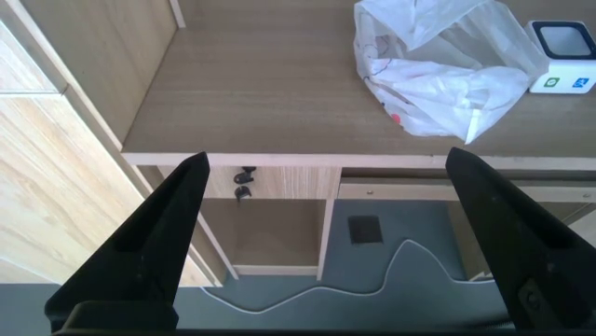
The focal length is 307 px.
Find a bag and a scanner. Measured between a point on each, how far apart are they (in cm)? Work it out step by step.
Bag: at (447, 56), depth ≈ 53.1 cm
Scanner: at (563, 56), depth ≈ 46.0 cm
Gap in the image plane ≈ 14.5 cm
Depth gap = 53.1 − 46.0 = 7.1 cm
Distance = √(gap in the image plane² + depth gap²) = √(14.5² + 7.1²) = 16.1 cm
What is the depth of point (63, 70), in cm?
32.8
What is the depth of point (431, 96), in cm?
39.0
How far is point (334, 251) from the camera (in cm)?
108.0
